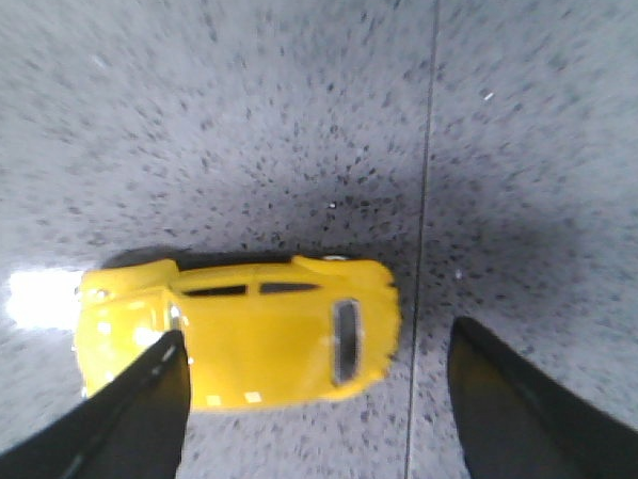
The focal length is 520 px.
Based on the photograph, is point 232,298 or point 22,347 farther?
point 22,347

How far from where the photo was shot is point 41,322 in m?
0.179

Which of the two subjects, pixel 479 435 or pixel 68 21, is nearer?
pixel 479 435

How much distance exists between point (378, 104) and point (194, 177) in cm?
6.7

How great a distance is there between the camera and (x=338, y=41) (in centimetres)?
17.4

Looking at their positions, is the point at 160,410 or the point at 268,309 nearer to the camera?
the point at 160,410

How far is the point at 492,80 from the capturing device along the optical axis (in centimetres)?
18.0

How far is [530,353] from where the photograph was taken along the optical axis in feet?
0.640

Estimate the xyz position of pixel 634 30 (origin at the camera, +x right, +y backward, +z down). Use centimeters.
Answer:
(10.9, -18.1, -7.2)

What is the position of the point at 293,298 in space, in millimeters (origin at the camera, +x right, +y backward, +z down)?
(-7, -151, 17)

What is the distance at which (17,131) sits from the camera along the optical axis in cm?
17.0

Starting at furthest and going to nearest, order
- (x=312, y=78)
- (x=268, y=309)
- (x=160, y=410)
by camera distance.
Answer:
(x=312, y=78), (x=268, y=309), (x=160, y=410)

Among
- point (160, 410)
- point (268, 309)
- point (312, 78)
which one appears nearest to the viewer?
point (160, 410)

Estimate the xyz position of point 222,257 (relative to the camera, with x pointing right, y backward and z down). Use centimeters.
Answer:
(-3.3, -18.2, 0.6)

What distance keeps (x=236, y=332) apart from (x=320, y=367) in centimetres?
2.6

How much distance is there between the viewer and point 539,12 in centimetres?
17.8

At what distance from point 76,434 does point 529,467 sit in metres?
0.065

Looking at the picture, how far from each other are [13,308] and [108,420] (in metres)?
0.122

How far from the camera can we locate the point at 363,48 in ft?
0.574

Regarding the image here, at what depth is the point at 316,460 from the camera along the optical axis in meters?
0.194

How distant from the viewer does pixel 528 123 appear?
0.601 feet

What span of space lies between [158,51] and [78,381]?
115mm

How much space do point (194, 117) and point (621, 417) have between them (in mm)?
190
